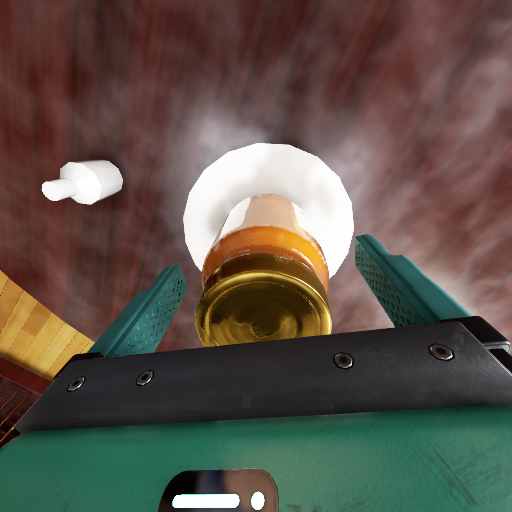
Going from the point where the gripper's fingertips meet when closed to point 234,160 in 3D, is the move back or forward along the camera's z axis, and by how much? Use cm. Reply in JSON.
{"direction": "forward", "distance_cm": 1.9}

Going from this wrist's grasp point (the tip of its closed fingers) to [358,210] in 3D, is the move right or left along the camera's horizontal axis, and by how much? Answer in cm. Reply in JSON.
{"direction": "right", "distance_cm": 7.9}

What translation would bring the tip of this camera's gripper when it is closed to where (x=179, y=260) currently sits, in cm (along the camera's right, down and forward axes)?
(-8.0, -0.1, 7.6)

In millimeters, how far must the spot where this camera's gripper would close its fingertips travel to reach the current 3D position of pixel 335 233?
75

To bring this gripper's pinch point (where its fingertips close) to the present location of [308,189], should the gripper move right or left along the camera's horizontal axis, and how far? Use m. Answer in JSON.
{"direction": "right", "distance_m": 0.034}

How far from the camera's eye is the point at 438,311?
77mm

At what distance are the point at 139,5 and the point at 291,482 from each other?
23.3 cm

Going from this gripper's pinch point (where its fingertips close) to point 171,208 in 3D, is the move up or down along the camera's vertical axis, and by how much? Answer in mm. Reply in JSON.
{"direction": "up", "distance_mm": 47}

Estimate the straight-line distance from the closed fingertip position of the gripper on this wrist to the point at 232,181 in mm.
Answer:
71

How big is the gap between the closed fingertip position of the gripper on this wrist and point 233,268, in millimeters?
59

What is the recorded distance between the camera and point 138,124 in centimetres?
17.7

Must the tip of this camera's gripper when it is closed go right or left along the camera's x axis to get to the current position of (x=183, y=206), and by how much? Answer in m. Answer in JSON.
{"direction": "left", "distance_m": 0.068}

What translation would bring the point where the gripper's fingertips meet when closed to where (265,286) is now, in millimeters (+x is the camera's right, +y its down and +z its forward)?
(-2, 7, -59)

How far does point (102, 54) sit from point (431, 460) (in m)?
0.244

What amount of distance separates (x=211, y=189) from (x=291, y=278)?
12.0 cm

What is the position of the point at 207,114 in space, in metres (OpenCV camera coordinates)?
(-0.035, -0.102, 0.171)

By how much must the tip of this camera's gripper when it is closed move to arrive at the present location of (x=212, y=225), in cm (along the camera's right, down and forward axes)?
(-4.2, -3.1, 4.3)

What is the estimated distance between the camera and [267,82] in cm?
16.1

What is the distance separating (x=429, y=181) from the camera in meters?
0.183

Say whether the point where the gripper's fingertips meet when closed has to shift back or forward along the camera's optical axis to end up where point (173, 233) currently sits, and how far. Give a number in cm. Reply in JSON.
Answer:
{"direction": "forward", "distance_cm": 6.3}
